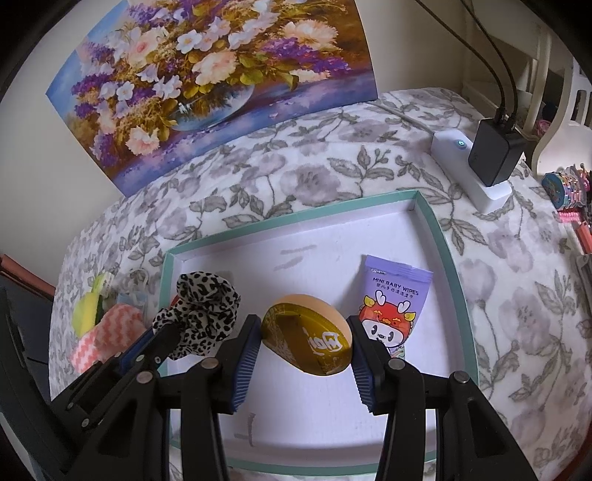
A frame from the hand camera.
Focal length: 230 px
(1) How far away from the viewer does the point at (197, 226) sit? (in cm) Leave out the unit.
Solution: 29.2
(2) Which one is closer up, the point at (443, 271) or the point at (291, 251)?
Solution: point at (443, 271)
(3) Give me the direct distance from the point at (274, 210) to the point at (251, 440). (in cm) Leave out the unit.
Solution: 25.3
